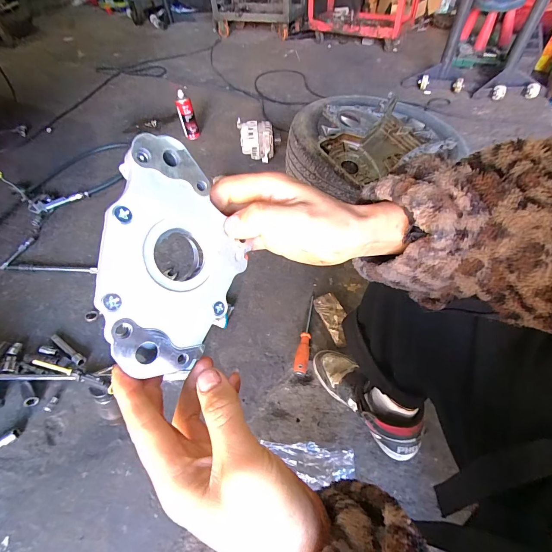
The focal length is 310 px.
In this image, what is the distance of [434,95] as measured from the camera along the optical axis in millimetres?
1943

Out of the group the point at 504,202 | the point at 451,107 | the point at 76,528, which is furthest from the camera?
the point at 451,107

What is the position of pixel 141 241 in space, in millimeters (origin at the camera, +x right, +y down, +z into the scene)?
(-88, -23, 201)

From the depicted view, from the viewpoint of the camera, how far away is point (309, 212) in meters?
0.230

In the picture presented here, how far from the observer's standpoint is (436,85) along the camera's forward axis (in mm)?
1989

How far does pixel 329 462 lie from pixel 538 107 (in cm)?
222.5

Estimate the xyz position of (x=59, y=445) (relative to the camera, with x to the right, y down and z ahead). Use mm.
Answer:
(-431, 337, 614)

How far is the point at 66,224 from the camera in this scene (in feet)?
3.489

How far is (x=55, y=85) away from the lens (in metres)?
1.890

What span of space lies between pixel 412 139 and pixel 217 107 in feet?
3.621

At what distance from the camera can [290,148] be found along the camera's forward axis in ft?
3.533

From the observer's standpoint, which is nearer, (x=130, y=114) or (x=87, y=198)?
(x=87, y=198)

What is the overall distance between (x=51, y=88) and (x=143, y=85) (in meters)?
0.516

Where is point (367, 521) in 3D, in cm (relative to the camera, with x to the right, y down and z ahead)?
(5.1, 13.6, 17.1)

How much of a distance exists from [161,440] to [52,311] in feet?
2.725

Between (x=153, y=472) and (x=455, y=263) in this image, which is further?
(x=455, y=263)

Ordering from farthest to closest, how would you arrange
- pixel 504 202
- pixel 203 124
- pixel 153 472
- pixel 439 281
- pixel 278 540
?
pixel 203 124 → pixel 439 281 → pixel 504 202 → pixel 153 472 → pixel 278 540

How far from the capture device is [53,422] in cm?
64.2

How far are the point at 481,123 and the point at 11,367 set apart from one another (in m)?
2.220

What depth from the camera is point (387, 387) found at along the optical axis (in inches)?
21.06

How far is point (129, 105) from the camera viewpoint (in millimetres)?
1744

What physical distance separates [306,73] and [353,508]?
2716mm

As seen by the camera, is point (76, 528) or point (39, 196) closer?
point (76, 528)
